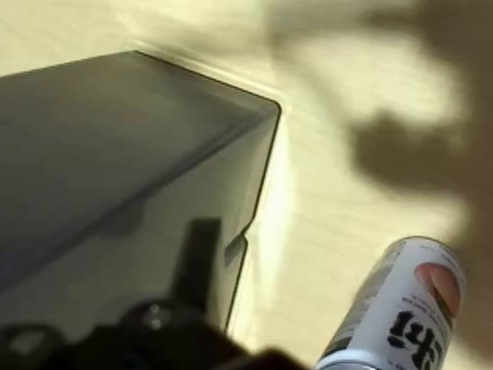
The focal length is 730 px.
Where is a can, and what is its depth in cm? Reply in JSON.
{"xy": [378, 364], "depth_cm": 32.7}
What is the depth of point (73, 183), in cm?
28.8
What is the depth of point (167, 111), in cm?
39.3
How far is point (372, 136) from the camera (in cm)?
44.8
